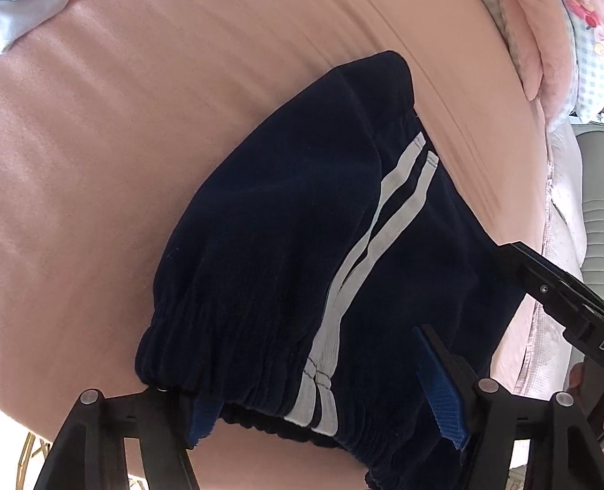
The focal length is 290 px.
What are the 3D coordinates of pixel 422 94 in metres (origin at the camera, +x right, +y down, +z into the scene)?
(0.100, -0.129, 0.206)

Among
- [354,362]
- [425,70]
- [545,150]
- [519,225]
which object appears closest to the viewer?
[354,362]

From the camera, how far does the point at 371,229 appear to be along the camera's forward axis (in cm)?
16.5

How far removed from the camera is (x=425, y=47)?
8.44 inches

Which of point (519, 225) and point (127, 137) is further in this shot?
point (519, 225)

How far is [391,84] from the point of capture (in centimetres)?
16.8

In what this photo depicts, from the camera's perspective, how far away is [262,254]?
0.11 meters

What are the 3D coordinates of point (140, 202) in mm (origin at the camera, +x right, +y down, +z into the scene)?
(-66, -17, 104)

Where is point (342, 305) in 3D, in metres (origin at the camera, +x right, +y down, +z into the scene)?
(0.022, 0.033, 0.155)

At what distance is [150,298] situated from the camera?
0.11m

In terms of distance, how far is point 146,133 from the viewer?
4.08 inches

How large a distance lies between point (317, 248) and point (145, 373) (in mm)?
85

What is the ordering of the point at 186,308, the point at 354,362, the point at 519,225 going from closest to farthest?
1. the point at 186,308
2. the point at 354,362
3. the point at 519,225

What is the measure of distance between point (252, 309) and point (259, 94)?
10.3 centimetres

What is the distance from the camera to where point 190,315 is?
94mm

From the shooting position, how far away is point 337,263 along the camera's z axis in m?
0.13

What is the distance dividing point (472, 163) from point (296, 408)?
0.916 feet

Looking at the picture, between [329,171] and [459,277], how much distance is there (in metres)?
0.13

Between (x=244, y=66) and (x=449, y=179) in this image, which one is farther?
(x=449, y=179)

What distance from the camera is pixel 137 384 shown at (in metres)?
0.10

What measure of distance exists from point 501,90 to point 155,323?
0.53 meters

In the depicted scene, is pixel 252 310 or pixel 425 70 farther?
pixel 425 70

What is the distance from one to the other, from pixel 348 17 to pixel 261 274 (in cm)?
19.1
